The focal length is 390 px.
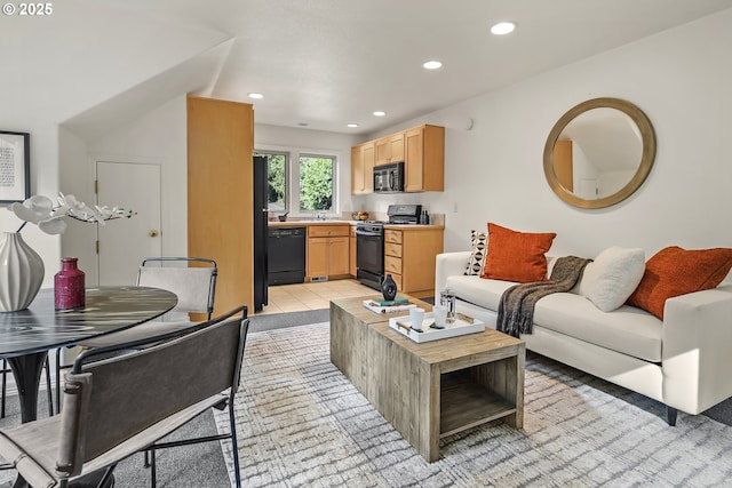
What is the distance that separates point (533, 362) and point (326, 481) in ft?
6.17

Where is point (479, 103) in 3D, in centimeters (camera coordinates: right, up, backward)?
(130, 160, -440)

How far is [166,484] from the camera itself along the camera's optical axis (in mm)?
1531

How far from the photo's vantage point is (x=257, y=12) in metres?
2.54

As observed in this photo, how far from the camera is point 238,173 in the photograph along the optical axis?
3826 mm

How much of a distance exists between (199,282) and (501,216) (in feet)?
10.3

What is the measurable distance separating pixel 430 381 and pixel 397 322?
493 mm

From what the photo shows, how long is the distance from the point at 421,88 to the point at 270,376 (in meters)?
3.27

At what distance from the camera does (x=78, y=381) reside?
843 mm

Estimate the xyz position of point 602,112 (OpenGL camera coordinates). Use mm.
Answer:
(1960, 1091, -3203)

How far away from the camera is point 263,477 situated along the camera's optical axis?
1583 mm

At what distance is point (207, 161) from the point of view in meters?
3.68

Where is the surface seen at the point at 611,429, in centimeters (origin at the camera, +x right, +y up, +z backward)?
(124, -93, -195)

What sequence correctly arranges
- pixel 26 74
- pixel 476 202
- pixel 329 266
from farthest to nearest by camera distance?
1. pixel 329 266
2. pixel 476 202
3. pixel 26 74

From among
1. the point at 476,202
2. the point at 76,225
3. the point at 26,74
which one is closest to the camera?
the point at 26,74

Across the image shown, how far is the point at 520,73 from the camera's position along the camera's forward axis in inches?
144

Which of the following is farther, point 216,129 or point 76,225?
point 216,129

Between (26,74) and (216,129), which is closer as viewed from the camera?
(26,74)

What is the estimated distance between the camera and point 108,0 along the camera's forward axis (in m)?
2.39

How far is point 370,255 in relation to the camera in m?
5.43

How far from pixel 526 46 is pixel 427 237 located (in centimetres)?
245

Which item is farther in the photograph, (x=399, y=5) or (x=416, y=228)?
(x=416, y=228)

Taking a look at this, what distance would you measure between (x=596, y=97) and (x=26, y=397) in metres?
4.06
